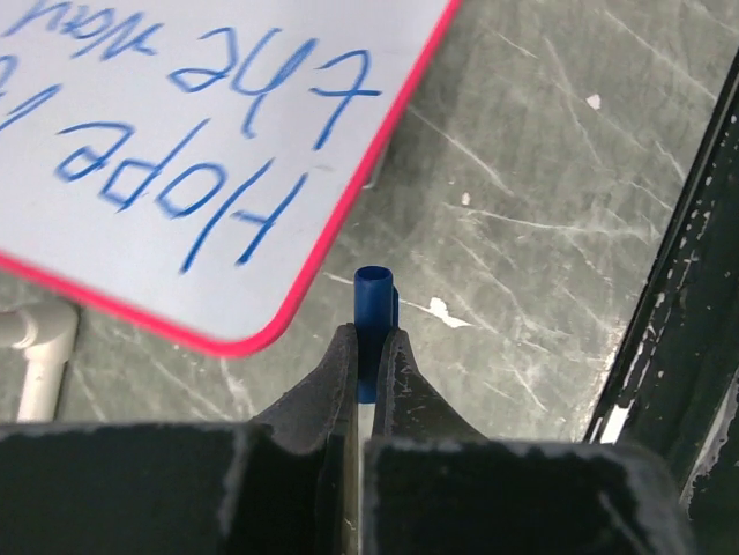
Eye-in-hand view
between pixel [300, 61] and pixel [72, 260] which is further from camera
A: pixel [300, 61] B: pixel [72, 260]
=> A
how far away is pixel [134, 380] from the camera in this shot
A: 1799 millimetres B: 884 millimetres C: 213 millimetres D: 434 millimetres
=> D
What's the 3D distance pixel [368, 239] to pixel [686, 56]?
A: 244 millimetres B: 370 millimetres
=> A
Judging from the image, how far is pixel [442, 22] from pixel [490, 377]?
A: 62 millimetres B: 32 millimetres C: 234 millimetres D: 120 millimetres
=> C
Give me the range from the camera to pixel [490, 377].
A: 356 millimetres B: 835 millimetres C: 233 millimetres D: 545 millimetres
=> A
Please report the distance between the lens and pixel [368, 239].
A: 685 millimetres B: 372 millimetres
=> B
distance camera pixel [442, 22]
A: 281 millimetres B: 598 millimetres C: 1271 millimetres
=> A
